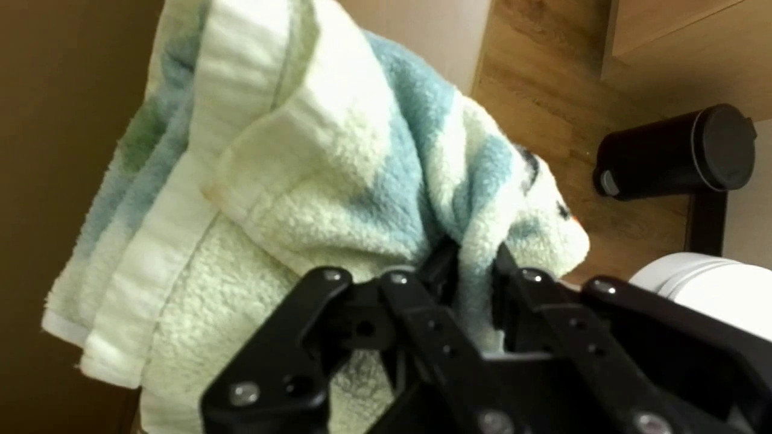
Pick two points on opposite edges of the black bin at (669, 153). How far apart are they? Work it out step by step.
True size ≈ 19.0 cm
Opposite edges: (671, 118), (678, 194)
Size in the image = sqrt((678 - 671)^2 + (194 - 118)^2) = 76 px
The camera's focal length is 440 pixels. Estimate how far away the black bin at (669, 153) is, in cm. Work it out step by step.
Distance from the camera = focal length * true size / size in the image = 440 * 19.0 / 76 = 110.0 cm
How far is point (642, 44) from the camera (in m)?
1.089
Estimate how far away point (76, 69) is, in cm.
31.9
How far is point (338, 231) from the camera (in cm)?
14.2
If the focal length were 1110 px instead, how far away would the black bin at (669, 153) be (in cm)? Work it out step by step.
Distance from the camera = focal length * true size / size in the image = 1110 * 19.0 / 76 = 277.5 cm
